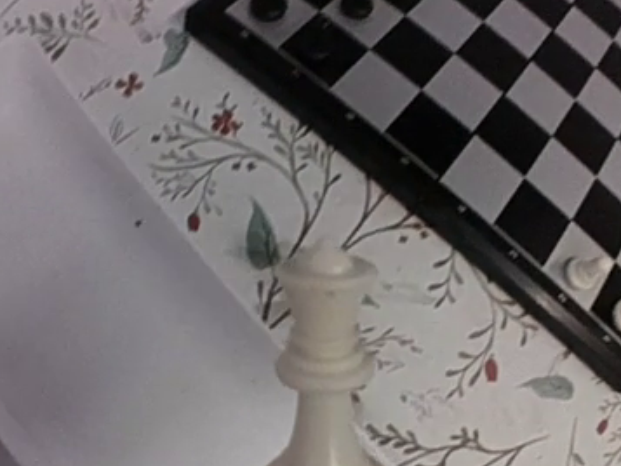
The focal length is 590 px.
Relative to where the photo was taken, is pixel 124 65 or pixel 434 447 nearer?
pixel 434 447

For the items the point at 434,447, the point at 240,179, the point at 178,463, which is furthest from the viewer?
the point at 240,179

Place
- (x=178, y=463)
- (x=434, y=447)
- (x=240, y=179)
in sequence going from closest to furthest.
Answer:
(x=178, y=463) → (x=434, y=447) → (x=240, y=179)

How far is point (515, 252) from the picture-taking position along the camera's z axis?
258 millimetres

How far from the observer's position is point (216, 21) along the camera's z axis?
0.876 feet

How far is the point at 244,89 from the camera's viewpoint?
27.6 centimetres

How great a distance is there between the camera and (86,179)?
0.818ft

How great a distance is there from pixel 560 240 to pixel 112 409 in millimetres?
214

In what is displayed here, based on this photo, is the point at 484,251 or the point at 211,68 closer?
the point at 484,251

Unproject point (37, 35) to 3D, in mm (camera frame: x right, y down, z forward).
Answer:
(-137, -100, 267)

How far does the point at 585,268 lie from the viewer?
0.842ft

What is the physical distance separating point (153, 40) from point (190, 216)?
0.094 metres

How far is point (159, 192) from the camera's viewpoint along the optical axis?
254 millimetres

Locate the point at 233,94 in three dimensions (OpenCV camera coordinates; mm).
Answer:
(-36, -65, 274)

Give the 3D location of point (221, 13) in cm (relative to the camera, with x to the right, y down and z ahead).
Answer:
(-4.3, -10.5, 26.9)

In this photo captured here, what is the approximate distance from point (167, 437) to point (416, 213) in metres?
0.148

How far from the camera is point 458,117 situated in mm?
273

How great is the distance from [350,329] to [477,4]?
0.274 meters

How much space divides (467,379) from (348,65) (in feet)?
0.507

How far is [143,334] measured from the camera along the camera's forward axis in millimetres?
235

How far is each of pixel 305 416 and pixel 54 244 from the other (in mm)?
194

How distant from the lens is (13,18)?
26.7 centimetres

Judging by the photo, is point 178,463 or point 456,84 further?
point 456,84
